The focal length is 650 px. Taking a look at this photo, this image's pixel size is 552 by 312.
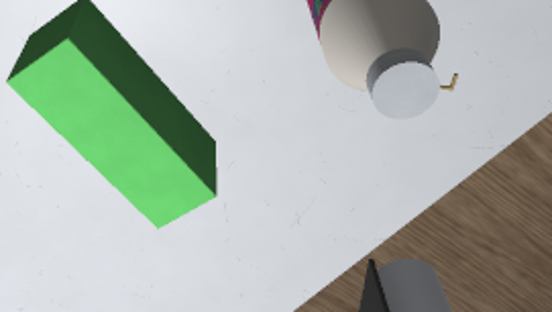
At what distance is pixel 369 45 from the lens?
0.31 metres

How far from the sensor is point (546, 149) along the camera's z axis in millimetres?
1685

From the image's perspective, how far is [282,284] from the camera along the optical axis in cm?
59.7

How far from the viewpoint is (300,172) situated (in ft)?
1.71

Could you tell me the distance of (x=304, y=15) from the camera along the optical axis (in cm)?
43.8
